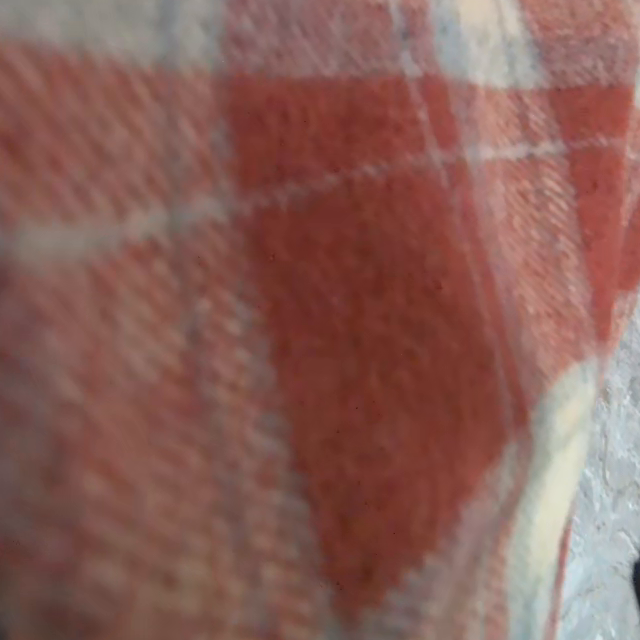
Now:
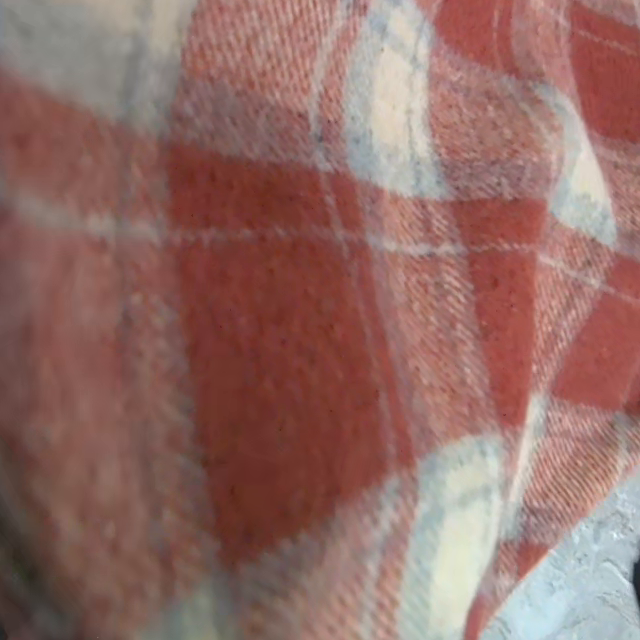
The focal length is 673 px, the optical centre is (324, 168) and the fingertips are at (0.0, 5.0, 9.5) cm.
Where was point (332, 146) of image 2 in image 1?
[419, 42]
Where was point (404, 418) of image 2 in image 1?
[516, 367]
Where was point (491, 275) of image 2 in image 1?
[591, 176]
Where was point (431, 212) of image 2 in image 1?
[527, 104]
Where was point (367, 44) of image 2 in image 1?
out of view
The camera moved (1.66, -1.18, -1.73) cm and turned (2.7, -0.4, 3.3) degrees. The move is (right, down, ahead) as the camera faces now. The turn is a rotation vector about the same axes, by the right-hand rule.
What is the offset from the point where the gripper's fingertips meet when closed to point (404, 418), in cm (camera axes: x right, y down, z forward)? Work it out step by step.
Same point in image 1: (516, 367)
Lens distortion: small
Corrected for the turn = (516, 367) rotated by (-2.7, 0.4, -3.3) degrees = (536, 391)
Shift in x = 536 − 404 = 132 px
Pixels from centre = 536 − 324 = 212 px
Depth = (focal length × move right − pixels from centre × move ahead) / shift = (673 × 1.66 − 212 × (-1.73)) / 132 = (1117.18 − (-366.76)) / 132 = 1483.94 / 132 = 11.2 cm
Right of the camera ≈ 1.3 cm
Down from the camera ≈ 3.9 cm
From the fingertips = (right, down, depth) − fingertips = (1.3, 3.9, 11.2) − (0.0, 5.0, 9.5) = (1.3, -1.1, 1.7) cm
Would closing now pinch that exact spot? no
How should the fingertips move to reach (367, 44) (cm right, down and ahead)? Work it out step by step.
Same point in image 1: out of view, so can't triangulate
Depth by eye ≈ 13.3 cm
Right of the camera ≈ 0.9 cm
Down from the camera ≈ -2.3 cm
From the fingertips = (right, down, depth) − fingertips = (0.9, -2.3, 13.3) − (0.0, 5.0, 9.5) = (0.9, -7.3, 3.8) cm
Would closing now pinch that exact spot? no
